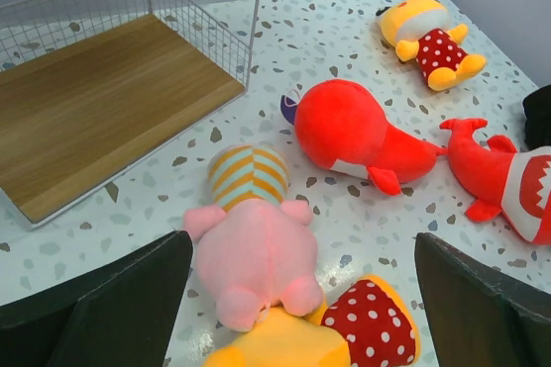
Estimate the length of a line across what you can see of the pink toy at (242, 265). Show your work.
Real span ≈ 10.8 cm
Edges: (197, 273), (316, 253)
Apparent span = √((316 - 197)² + (273 - 253)²) = 121 px
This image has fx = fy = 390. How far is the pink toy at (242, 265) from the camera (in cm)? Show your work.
Distance from the camera = focal length · real span / apparent span = 390 · 10.8 / 121 = 34.8 cm
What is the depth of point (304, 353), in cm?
29.8
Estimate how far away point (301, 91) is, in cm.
57.0
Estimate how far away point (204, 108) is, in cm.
49.2
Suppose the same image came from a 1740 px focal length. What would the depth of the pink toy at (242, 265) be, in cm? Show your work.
Distance from the camera = focal length · real span / apparent span = 1740 · 10.8 / 121 = 155.3 cm
